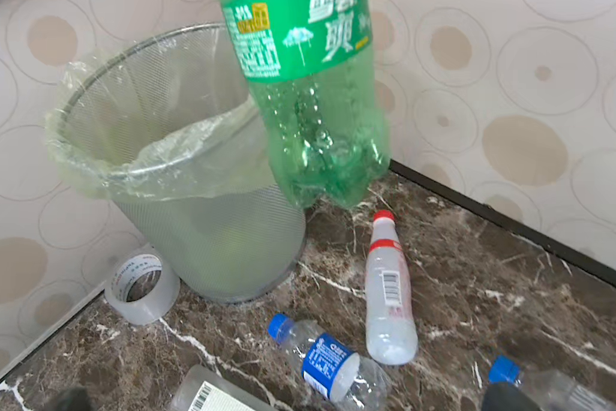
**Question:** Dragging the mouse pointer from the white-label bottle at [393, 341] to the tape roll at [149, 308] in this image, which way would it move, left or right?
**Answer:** Left.

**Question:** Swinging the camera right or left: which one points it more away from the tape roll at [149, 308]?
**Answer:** Right.

